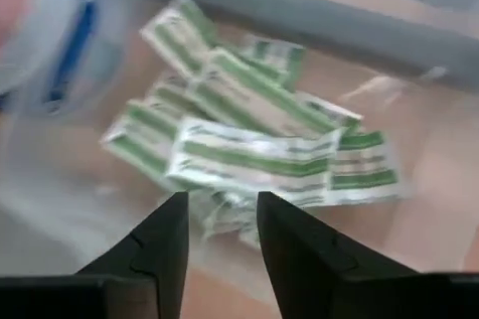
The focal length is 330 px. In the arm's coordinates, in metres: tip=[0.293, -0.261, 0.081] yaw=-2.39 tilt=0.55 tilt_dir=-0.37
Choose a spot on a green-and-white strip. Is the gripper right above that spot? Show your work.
Green-and-white strip: at (249, 166)
Going straight down, the gripper lands at: (245, 199)
Offset right in the image ≈ 0.002 m
Offset up in the image ≈ 0.016 m
Image right, in the arm's axes = (cos(yaw), sin(yaw)) = (cos(-2.39), sin(-2.39)) = (-0.731, -0.683)
Image up, in the arm's axes = (-sin(yaw), cos(yaw)) = (0.683, -0.731)
Move = offset right × image right + offset up × image up = 0.002 × (-0.731, -0.683) + 0.016 × (0.683, -0.731) = (0.009, -0.013) m
Goal = tip + move = (0.293, -0.261) + (0.009, -0.013) = (0.302, -0.274) m
Distance to move = √(0.009² + (-0.013)²) = 0.016 m
Lined up (within 0.02 m)? 0.016 < 0.02, so yes
